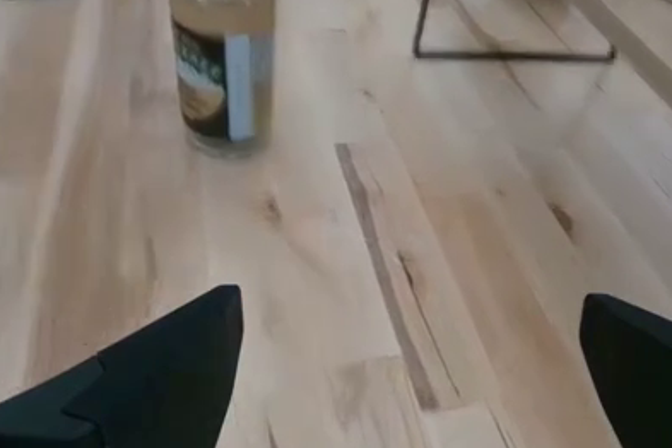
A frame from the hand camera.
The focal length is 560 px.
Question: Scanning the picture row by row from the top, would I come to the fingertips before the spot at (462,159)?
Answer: No.

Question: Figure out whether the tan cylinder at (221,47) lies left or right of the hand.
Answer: Confirmed: left.

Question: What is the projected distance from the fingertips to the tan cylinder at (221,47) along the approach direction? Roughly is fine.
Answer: I'd say 9 inches.

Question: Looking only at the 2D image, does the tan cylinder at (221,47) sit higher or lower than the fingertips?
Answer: In the 2D image, the tan cylinder at (221,47) appears higher than the fingertips.

